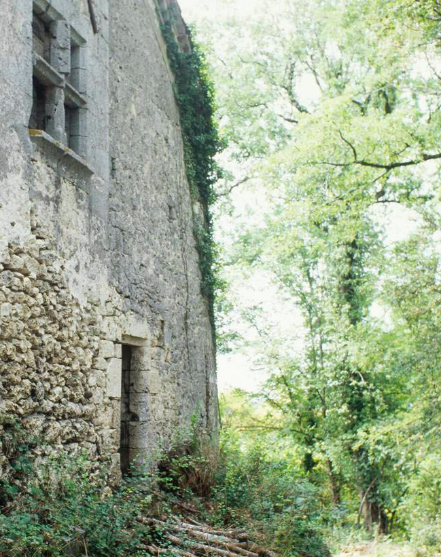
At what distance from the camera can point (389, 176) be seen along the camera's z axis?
50.0ft

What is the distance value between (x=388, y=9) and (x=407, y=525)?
9640mm

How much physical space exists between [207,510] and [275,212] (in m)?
12.4

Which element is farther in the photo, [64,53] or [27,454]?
[64,53]

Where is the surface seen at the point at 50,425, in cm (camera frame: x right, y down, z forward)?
(-148, 128, 620)

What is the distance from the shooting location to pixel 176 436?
930cm

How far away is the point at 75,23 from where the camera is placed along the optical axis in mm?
7515

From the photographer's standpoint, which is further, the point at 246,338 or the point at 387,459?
the point at 246,338

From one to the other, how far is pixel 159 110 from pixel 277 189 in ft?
26.8

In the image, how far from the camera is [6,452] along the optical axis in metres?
5.52

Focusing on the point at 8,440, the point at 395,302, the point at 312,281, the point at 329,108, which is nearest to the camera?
the point at 8,440

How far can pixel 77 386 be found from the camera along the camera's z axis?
6794mm

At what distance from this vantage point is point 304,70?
799 inches

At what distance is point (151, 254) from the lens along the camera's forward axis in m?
9.11

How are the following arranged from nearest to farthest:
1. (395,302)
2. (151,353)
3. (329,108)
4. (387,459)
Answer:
(151,353) < (395,302) < (329,108) < (387,459)

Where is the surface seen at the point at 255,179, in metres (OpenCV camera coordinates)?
(0.93, -2.69, 20.15)

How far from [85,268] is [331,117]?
28.1 ft

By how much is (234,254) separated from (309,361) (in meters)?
3.99

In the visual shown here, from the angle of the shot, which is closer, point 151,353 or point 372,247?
point 151,353

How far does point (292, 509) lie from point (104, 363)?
3.06m

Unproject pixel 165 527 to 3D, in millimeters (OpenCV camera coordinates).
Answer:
(-532, 2407, 6935)

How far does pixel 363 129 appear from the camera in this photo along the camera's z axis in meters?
14.0

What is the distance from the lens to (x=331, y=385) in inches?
712
